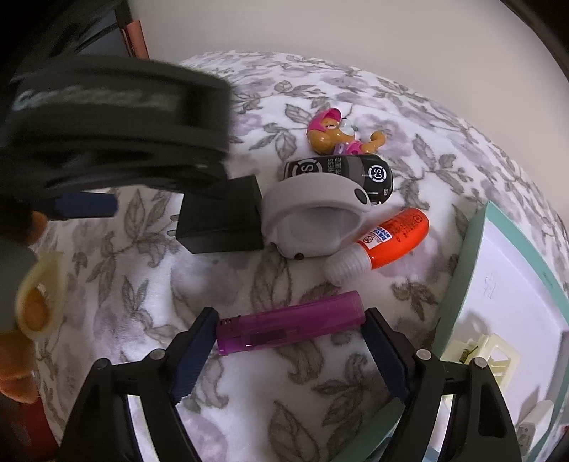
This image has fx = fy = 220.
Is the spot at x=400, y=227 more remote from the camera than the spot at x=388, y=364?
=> yes
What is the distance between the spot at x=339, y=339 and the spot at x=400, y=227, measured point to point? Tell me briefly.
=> Roughly 75 millimetres.
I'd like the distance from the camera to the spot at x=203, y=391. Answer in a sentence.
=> That's 103 millimetres.
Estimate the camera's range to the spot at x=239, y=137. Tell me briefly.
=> Looks like 196 millimetres.
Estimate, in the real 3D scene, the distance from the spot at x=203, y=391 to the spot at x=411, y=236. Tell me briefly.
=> Around 155 millimetres.
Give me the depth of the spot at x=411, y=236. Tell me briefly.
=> Roughly 117 millimetres.
